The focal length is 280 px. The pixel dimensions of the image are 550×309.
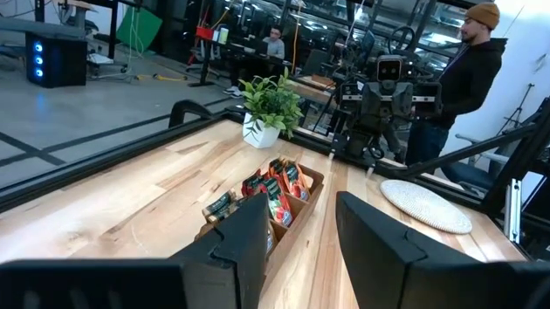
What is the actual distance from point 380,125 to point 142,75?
3782 mm

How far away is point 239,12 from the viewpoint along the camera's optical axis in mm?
3615

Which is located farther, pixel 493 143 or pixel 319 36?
pixel 319 36

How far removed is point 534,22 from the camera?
9.197 ft

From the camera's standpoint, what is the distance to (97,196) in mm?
342

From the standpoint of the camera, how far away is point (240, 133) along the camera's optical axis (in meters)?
0.693

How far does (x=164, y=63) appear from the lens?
439.0 cm

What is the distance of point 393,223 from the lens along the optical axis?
0.076 m

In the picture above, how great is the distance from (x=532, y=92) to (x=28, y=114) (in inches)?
180.42

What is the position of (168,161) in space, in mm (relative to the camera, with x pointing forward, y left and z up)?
(467, 176, -12)

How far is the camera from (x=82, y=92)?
9.027 ft

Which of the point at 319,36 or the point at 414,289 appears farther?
the point at 319,36

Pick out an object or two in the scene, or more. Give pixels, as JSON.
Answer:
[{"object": "dark hoodie", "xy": [470, 68]}]

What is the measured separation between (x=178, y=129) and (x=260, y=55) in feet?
10.290

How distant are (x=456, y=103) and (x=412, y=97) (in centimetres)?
144.4

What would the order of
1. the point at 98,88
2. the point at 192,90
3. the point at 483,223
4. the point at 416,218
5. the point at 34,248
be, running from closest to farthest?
1. the point at 34,248
2. the point at 416,218
3. the point at 483,223
4. the point at 98,88
5. the point at 192,90

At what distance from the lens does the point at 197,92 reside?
3891 mm

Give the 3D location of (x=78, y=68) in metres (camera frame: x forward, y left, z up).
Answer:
(2.800, 1.945, 0.850)
